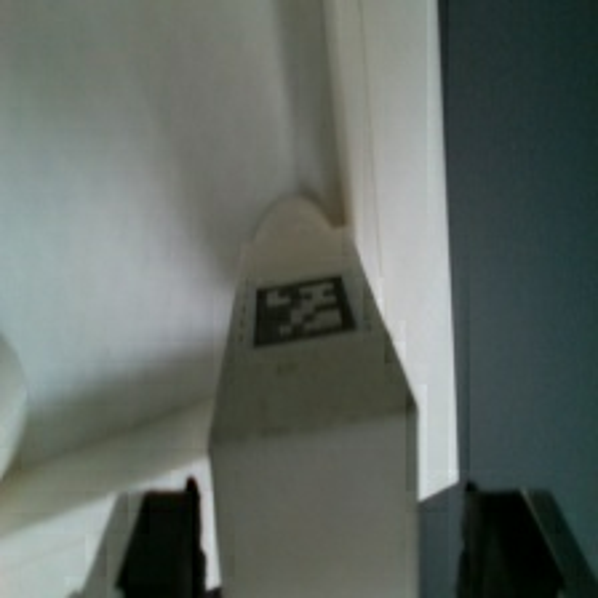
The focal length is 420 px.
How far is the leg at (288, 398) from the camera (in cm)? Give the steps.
Real size ~ 3.2 cm
Opposite edges: (216, 400), (411, 396)
Apparent size = sqrt((411 - 216)**2 + (400 - 396)**2) = 195 px
Depth = focal length * real size / apparent size = 420 * 3.2 / 195 = 6.9 cm
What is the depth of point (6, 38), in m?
0.129
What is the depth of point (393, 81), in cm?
11.6
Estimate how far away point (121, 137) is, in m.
0.137
